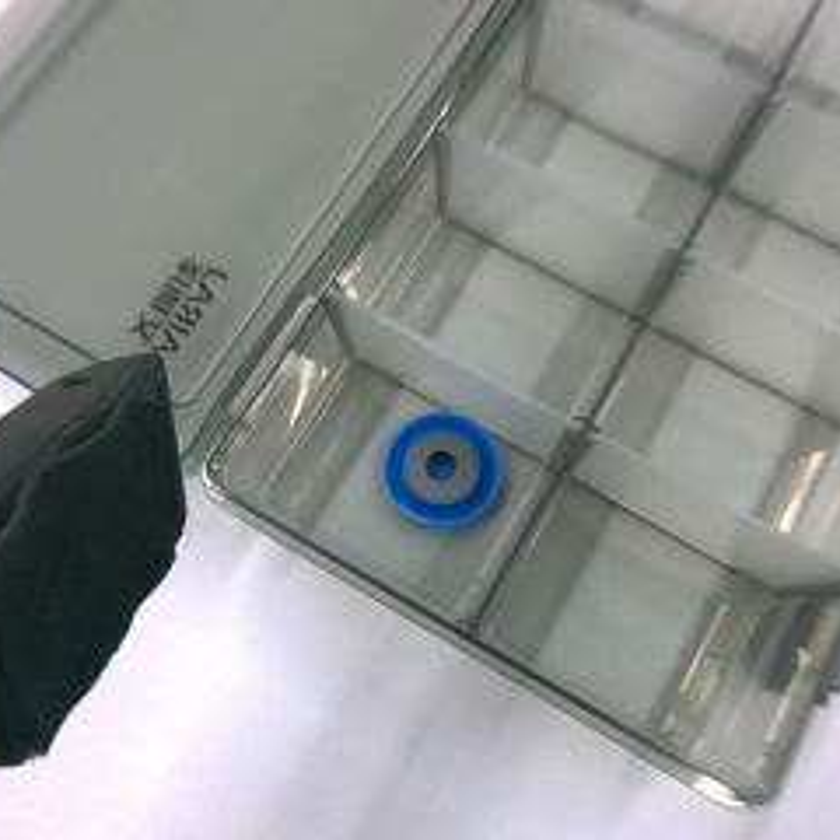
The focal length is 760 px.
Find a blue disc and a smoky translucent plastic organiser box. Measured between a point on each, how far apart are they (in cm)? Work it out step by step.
Blue disc: at (439, 470), depth ~ 19.6 cm
Smoky translucent plastic organiser box: at (596, 222), depth ~ 18.1 cm
Offset across the image ~ 7.1 cm
Depth offset = 19.6 - 18.1 = 1.5 cm
Distance = sqrt(offset across the image**2 + depth offset**2) = sqrt(7.1**2 + 1.5**2) = 7.3 cm
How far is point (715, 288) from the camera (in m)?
0.178
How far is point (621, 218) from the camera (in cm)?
17.5
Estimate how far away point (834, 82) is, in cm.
22.4
